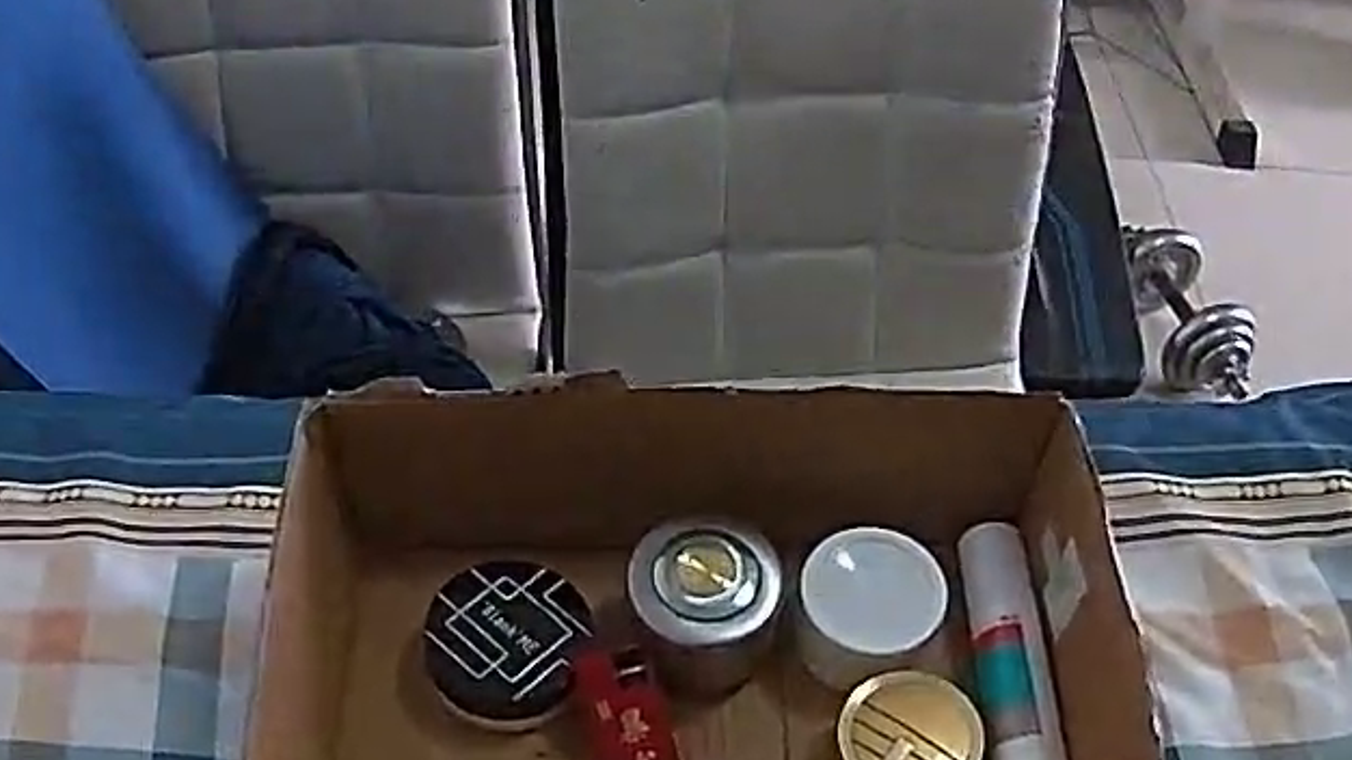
If x were measured rightward from the left edge, which of the white tube and the image centre would have the higher x, the object or the centre?
Answer: the object
Seen through the front of a slide of this image, which side holds the gold tin at (914,743), left or right?
Answer: right
